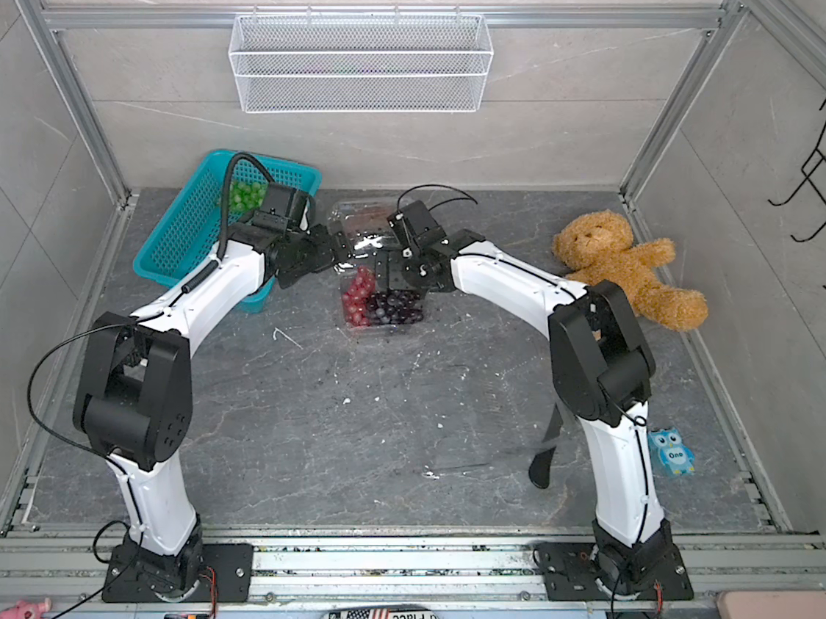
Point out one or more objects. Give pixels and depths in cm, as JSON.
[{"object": "white wire mesh shelf", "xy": [282, 70], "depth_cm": 95.5}]
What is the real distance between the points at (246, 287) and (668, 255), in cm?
77.3
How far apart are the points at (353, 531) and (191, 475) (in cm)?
26.7
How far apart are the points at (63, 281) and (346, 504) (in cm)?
67.8
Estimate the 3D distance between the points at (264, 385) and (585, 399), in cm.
55.6
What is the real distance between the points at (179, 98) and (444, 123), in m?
0.55
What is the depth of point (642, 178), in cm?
121.4
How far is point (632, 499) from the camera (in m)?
0.62
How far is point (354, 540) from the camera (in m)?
0.79
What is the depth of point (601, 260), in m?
1.02
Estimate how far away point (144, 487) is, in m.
0.55
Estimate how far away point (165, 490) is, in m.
0.58
